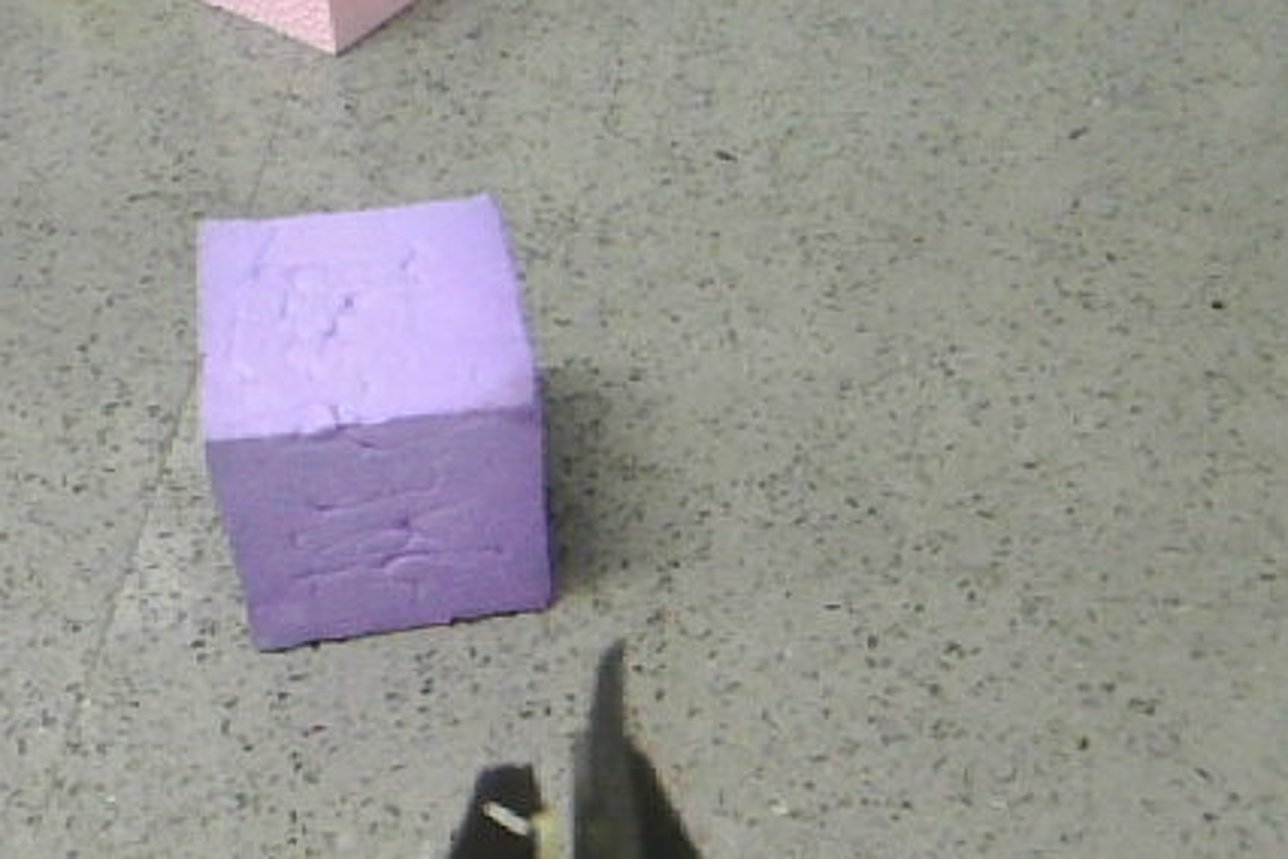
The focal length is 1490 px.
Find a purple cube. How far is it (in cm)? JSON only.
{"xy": [373, 412], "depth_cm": 25.4}
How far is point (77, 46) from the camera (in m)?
0.44
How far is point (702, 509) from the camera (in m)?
0.31
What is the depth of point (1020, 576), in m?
0.30
